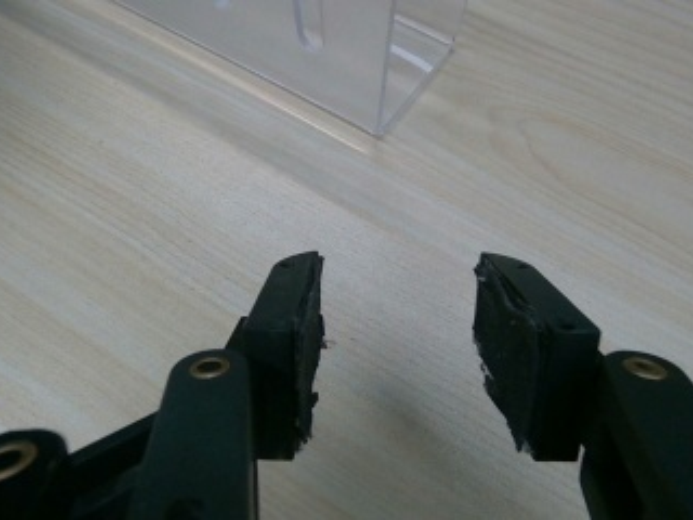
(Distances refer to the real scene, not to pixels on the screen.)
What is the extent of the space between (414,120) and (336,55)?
4.3 cm

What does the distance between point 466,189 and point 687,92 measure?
0.116m

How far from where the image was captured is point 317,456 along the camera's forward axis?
128 millimetres

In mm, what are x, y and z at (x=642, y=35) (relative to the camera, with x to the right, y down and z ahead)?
(137, -104, 212)

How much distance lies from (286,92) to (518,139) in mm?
93

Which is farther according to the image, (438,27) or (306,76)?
(438,27)

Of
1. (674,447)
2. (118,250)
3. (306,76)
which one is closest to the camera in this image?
(674,447)

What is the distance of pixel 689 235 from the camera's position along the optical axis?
16.4cm

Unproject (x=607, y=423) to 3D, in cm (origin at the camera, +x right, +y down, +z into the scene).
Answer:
(3.7, 2.3, 6.5)

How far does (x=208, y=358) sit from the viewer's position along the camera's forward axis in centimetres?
7.1

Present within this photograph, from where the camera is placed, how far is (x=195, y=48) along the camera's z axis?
0.644 ft

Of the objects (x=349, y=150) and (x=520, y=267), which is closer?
(x=520, y=267)

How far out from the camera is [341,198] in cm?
16.6

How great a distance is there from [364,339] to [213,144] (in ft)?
0.301

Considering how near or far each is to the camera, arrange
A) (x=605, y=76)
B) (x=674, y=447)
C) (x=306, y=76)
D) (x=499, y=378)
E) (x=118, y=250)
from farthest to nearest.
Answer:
(x=605, y=76)
(x=306, y=76)
(x=118, y=250)
(x=499, y=378)
(x=674, y=447)

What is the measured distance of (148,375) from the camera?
0.448 feet

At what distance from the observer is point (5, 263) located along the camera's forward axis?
0.493ft

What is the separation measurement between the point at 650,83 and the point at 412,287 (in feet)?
0.481

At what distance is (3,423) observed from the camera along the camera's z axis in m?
0.129

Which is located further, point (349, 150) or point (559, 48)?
point (559, 48)

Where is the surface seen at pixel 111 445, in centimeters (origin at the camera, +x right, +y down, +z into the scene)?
(-3.1, 2.5, 6.3)

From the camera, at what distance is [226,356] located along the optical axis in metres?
0.072

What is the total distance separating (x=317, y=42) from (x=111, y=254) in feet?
0.317
